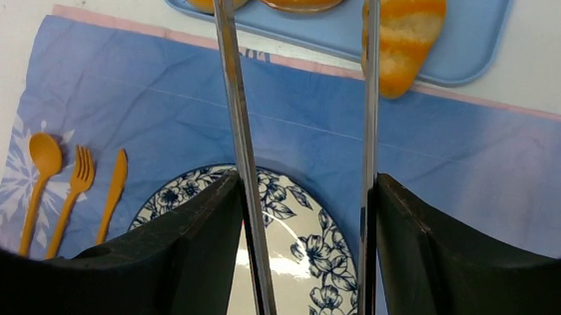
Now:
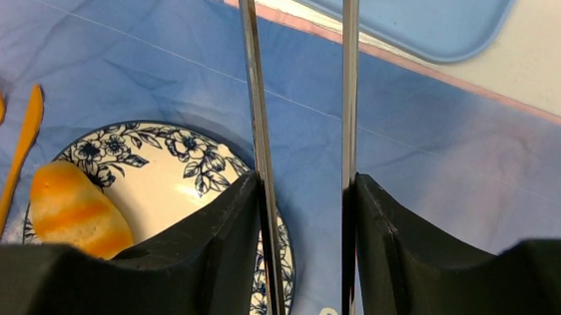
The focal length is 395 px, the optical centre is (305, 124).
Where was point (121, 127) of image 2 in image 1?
[196, 172]
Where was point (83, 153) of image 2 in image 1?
[164, 199]
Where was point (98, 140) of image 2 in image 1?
[177, 186]
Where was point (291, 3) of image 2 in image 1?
[325, 56]
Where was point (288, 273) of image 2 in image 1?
[352, 283]
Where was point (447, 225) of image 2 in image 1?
[485, 223]
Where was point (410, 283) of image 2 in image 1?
on the gripper
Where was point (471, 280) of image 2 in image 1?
on the gripper
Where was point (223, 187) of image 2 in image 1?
[284, 215]
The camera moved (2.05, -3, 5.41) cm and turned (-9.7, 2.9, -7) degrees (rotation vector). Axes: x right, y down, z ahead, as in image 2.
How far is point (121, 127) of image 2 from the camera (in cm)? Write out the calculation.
Match in image 1: (196, 172)
Lens distortion: small
With the camera's turn undone = (196, 172) rotated by (9.7, -2.9, 7) degrees = (174, 90)
Shift in x = 174 - 121 = 53 px
Pixels from centre = 174 - 305 = -131 px
Depth = (focal length × move right - pixels from centre × move ahead) / shift = (395 × 2.05 - (-131) × 5.41) / 53 = (809.75 - (-708.71)) / 53 = 1518.46 / 53 = 28.7 cm
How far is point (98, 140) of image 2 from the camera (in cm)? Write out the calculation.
Match in image 1: (177, 186)
Lens distortion: small
With the camera's turn undone = (177, 186) rotated by (9.7, -2.9, 7) degrees = (153, 102)
Shift in x = 153 - 98 = 55 px
Pixels from centre = 153 - 305 = -152 px
Depth = (focal length × move right - pixels from centre × move ahead) / shift = (395 × 2.05 - (-152) × 5.41) / 55 = (809.75 - (-822.32)) / 55 = 1632.07 / 55 = 29.7 cm
